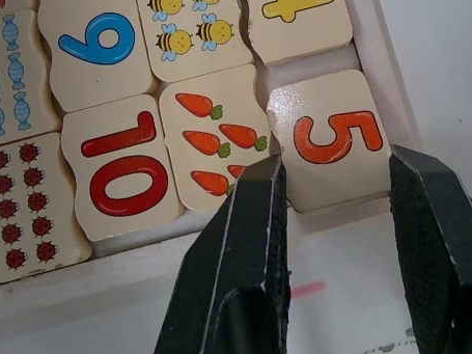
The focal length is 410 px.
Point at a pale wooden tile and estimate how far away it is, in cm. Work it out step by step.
Position in the image: (324, 119)
Edges: (315, 77), (345, 200)
Size in pixels = √((345 - 315)² + (200 - 77)²) = 127 px
True size ≈ 3.2 cm
Distance from the camera = focal length × true size / size in pixels = 410 × 3.2 / 127 = 10.3 cm
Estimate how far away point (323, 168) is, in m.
0.098
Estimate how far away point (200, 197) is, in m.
0.108
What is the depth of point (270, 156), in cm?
10.2
